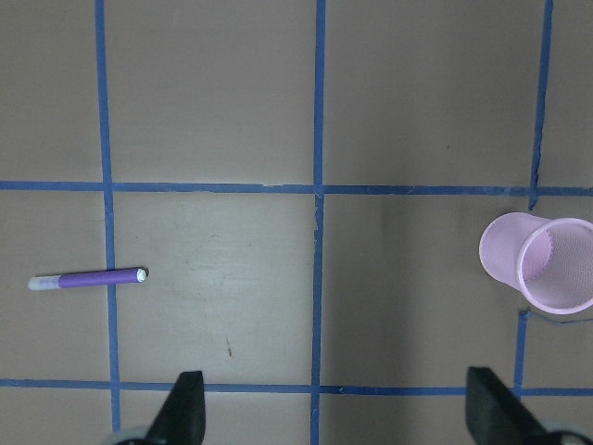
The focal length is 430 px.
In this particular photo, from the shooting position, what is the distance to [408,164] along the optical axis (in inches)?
18.93

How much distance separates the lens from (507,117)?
0.47 metres

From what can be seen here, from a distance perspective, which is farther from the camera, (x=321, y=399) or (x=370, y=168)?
(x=321, y=399)

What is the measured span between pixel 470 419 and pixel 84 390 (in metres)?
0.51

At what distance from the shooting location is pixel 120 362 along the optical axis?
514mm

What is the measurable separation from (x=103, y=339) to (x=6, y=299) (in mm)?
123

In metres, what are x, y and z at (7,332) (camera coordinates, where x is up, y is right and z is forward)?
(-0.133, -0.351, 0.511)

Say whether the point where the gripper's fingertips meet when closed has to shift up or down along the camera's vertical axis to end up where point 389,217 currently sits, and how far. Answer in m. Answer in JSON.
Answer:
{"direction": "up", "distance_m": 0.063}

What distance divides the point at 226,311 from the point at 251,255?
0.07 meters

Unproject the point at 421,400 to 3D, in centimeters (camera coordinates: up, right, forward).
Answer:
(-21.4, 14.5, 51.4)

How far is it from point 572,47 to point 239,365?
1.699 feet

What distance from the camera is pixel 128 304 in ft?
1.66

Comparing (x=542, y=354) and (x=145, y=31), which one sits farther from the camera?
(x=542, y=354)

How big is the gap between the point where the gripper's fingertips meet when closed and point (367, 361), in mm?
371

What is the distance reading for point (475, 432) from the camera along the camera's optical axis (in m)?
0.14

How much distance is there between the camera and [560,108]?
1.544 feet

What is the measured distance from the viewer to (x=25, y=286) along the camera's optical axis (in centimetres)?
50.4

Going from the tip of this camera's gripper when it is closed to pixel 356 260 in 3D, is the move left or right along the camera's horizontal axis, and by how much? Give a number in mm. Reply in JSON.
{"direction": "right", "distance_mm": 52}

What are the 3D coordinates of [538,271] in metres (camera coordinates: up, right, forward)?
(-0.057, 0.274, 0.491)

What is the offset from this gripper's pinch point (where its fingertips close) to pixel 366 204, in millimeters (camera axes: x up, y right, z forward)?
(78, 63, 327)

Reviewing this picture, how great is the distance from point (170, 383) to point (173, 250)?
6.41 inches

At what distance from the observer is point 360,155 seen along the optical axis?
48.0cm

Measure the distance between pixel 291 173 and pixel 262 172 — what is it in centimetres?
3.2

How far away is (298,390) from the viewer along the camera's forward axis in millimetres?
515
